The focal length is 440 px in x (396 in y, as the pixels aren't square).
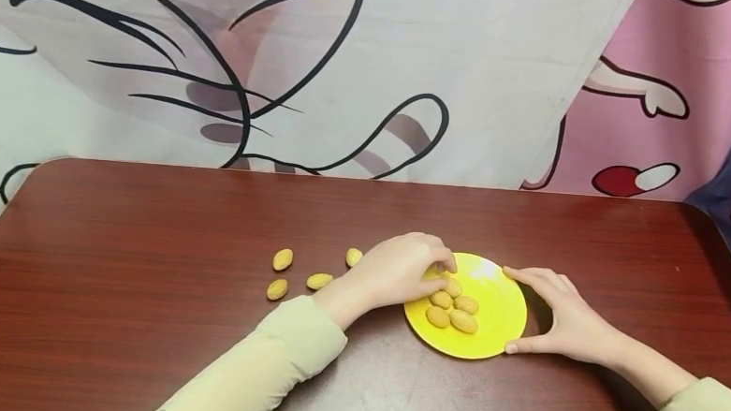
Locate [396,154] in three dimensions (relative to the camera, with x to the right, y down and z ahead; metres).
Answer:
(0.044, -0.079, 0.617)

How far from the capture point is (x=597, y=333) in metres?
0.443

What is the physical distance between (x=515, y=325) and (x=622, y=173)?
1.037ft

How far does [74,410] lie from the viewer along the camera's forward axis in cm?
43.3

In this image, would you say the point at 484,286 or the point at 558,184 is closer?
the point at 484,286

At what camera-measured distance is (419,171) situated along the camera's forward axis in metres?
0.650

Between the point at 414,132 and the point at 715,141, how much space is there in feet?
1.256

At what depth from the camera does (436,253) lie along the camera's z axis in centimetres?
47.1

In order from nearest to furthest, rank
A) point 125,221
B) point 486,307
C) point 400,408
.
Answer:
point 400,408, point 486,307, point 125,221

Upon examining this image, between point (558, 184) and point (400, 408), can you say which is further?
point (558, 184)

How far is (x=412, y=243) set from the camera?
46.4 cm

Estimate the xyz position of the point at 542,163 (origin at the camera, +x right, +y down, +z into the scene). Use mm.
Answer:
(249, -66, 613)

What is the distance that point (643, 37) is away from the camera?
46.1 centimetres

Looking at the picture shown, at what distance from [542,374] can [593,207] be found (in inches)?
12.64

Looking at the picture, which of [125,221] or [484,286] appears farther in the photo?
[125,221]

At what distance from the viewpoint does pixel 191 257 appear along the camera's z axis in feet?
1.824

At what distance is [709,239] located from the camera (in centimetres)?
62.3

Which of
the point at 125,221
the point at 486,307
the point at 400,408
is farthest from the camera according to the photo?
the point at 125,221

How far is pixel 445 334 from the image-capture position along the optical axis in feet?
1.623

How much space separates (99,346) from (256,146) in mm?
328

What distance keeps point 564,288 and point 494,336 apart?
105 mm

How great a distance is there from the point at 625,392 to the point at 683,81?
1.298 ft

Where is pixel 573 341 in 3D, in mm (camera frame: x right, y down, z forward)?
(222, 161, 451)
